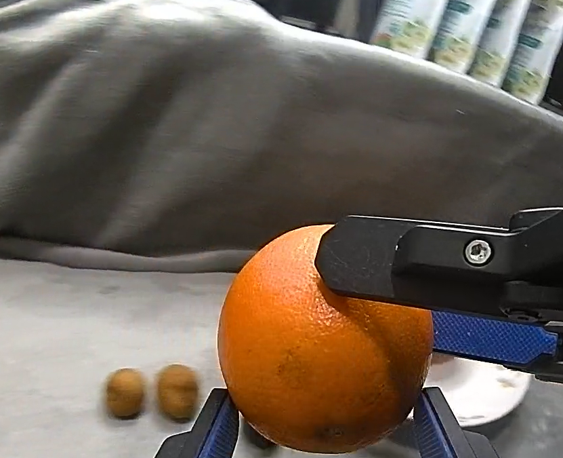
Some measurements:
sensor-to-spot at pixel <242, 385> distance: 9.9 cm.
sensor-to-spot at pixel <45, 125> distance: 25.3 cm.
sensor-to-spot at pixel <393, 425> distance: 9.8 cm.
